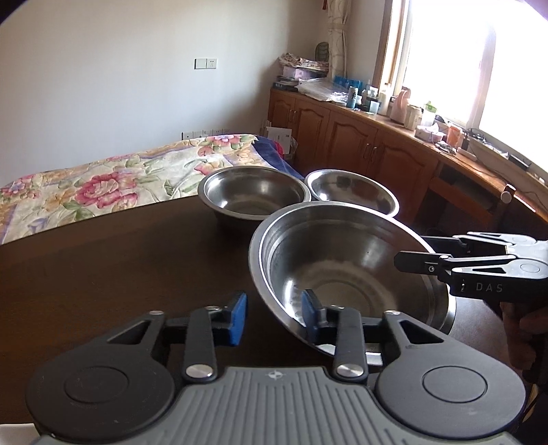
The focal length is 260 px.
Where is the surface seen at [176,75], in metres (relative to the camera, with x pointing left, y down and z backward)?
(0.745, -1.206, -1.501)

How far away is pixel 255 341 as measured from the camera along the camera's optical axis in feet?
0.639

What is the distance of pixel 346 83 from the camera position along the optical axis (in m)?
1.587

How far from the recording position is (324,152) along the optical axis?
1.647 m

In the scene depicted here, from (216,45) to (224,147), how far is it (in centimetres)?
106.8

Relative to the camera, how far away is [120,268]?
0.227 meters

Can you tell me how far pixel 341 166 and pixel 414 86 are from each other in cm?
85.1

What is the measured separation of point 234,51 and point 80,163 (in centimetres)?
146.4

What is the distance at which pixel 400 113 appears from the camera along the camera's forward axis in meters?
1.281

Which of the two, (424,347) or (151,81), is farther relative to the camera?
(151,81)

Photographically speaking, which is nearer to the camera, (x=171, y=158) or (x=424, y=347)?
(x=424, y=347)

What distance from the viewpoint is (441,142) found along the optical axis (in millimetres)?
1035

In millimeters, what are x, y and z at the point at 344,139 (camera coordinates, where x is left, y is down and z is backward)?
(-413, -614, -1463)

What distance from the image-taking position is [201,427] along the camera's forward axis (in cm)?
4.1

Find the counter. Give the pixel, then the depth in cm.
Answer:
(102, 267), 22.3 cm

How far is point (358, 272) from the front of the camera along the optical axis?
0.236 meters

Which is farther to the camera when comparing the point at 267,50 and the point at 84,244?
the point at 267,50

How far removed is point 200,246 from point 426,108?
1539 mm
